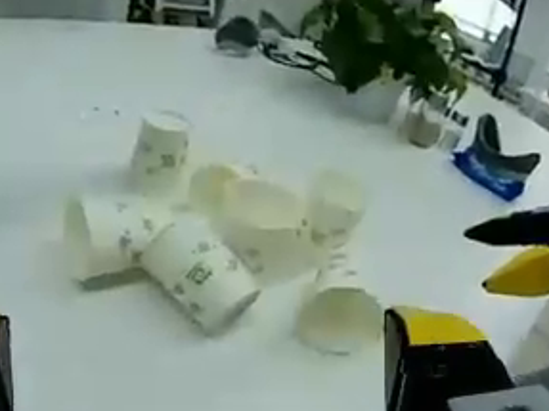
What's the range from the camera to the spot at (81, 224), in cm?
I'd say 31.3 cm.
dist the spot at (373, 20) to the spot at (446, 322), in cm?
Roughly 78.9 cm.
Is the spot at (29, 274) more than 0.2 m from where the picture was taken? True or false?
true
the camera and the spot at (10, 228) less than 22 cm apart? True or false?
false
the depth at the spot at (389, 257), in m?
The camera is 0.500 m from the spot at (389, 257).
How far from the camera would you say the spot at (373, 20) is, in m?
About 0.762 m.
